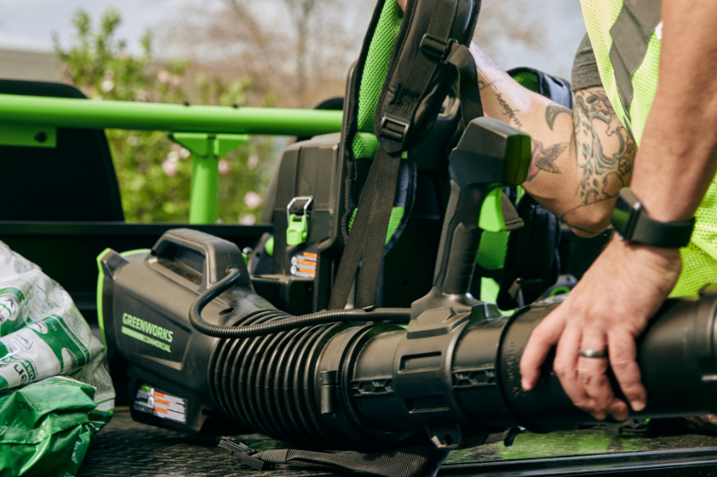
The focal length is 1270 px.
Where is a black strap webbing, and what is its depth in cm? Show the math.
Pixel: (350, 462)
Opposite edges: (220, 445), (439, 464)
Size in the image = sqrt((439 - 220)^2 + (464 - 445)^2) = 220 px
True size: about 20.9 cm
Depth = focal length * true size / size in the image = 1270 * 20.9 / 220 = 120.7 cm
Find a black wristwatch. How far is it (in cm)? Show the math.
Pixel: (647, 225)
Opposite edges: (612, 211), (688, 241)
Size in the image = sqrt((688 - 612)^2 + (241 - 211)^2) = 82 px
True size: about 6.2 cm
Depth = focal length * true size / size in the image = 1270 * 6.2 / 82 = 96.0 cm
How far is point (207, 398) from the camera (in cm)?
133.9
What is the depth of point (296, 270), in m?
1.518
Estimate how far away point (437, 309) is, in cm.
112.8
